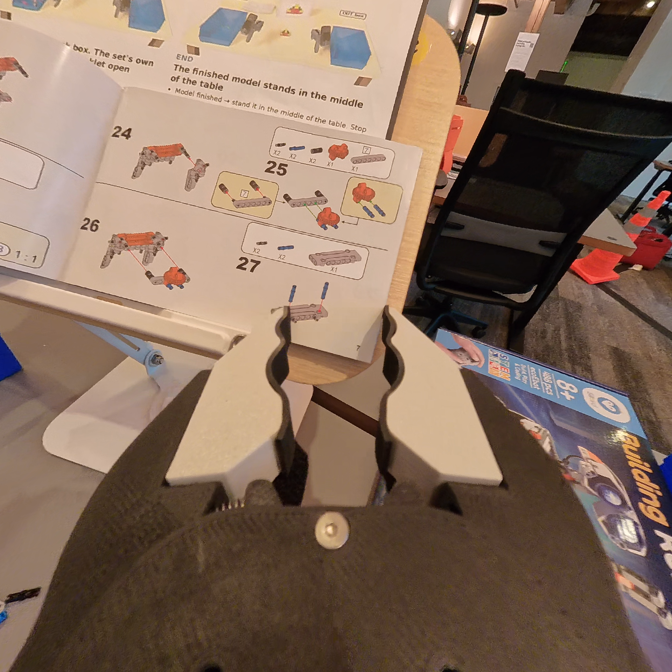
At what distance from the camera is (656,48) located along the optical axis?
443.1 cm

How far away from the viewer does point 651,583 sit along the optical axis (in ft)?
0.622

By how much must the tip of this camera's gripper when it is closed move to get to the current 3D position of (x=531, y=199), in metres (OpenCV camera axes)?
(0.605, -0.407, 0.720)

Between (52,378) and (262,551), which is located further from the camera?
(52,378)

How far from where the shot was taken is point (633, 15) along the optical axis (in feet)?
15.670

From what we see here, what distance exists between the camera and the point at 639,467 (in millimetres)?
257

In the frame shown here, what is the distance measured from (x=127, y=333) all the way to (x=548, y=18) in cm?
831.5

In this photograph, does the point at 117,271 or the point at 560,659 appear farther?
the point at 117,271

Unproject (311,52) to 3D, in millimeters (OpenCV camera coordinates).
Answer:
(-15, -169, 169)

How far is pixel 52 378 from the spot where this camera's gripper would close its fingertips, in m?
0.357

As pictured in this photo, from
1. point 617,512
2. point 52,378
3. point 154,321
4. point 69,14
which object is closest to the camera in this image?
point 154,321

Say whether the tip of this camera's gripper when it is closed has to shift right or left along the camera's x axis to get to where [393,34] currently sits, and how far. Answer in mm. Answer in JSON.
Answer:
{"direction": "right", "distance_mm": 33}

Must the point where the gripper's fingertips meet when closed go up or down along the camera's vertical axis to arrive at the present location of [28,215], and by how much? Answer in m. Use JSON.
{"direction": "up", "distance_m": 0.049}

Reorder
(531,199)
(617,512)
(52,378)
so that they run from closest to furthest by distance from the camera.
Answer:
(617,512) → (52,378) → (531,199)

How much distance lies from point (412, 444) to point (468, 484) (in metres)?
0.014

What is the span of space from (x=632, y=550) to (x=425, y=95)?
33.8cm

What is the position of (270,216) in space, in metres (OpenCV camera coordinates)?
(-0.038, -0.068, 0.161)

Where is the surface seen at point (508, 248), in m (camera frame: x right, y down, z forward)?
(0.625, -0.317, 1.021)

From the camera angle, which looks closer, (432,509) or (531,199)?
(432,509)

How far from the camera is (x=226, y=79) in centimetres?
17.1

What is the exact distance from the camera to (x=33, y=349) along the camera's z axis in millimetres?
337

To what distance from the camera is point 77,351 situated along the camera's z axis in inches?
13.51

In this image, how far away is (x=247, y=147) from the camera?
0.537 ft

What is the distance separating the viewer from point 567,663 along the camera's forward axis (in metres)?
0.037

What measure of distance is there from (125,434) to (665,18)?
8.189 meters

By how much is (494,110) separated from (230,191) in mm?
855

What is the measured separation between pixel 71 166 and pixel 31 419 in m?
0.259
